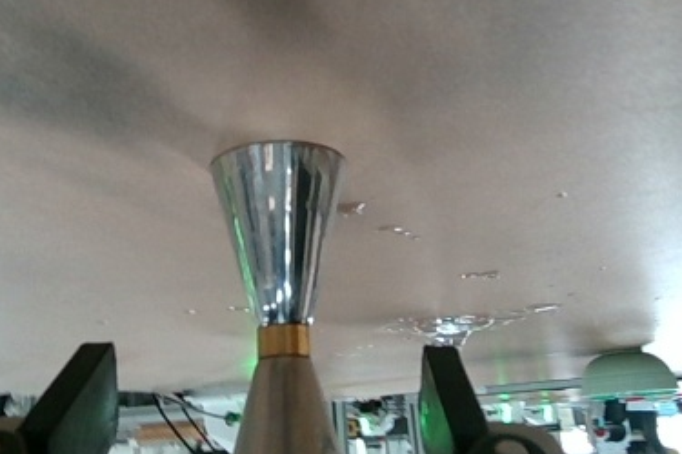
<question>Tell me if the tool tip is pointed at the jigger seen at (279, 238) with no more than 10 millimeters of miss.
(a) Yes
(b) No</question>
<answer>(b)</answer>
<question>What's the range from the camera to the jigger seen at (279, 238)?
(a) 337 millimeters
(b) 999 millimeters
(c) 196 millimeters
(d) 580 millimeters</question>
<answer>(c)</answer>
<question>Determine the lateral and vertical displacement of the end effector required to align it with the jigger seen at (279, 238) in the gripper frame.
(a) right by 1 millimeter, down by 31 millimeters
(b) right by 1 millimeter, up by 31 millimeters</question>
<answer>(b)</answer>
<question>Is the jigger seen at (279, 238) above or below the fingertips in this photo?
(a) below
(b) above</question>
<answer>(b)</answer>
